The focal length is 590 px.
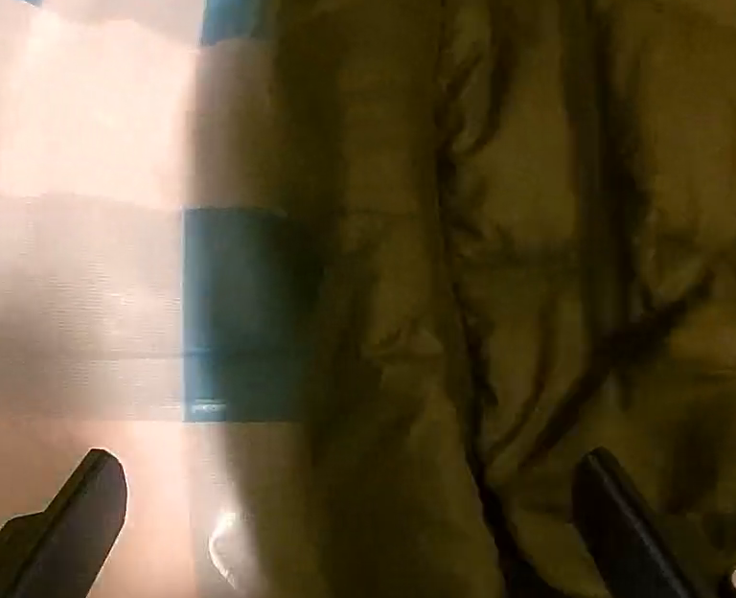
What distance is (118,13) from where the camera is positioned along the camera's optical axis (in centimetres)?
16.4

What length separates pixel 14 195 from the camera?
0.13 m

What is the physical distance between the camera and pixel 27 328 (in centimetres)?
13.2

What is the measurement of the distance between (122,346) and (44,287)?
2.6 cm

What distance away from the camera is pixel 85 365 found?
0.460ft

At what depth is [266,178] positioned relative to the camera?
0.577ft

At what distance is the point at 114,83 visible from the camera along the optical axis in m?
0.16

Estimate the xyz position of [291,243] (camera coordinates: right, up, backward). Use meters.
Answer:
(-0.022, 0.016, -0.173)

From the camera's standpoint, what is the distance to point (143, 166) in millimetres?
158

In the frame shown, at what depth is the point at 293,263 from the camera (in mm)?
172

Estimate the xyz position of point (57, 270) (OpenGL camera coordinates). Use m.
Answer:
(-0.080, 0.007, -0.137)

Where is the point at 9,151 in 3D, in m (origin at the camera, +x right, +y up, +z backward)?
(-0.093, 0.038, -0.130)

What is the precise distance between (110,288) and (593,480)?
124mm

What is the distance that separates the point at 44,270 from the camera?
0.14m

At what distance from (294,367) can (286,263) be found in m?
0.03
